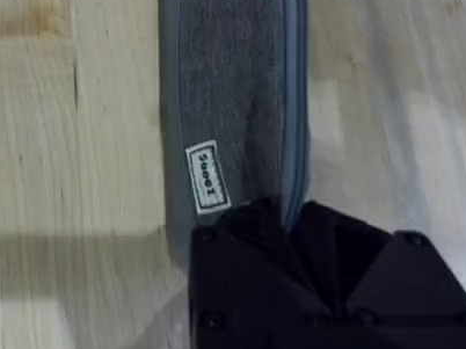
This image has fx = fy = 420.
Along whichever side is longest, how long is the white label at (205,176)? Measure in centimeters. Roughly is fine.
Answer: 4 cm
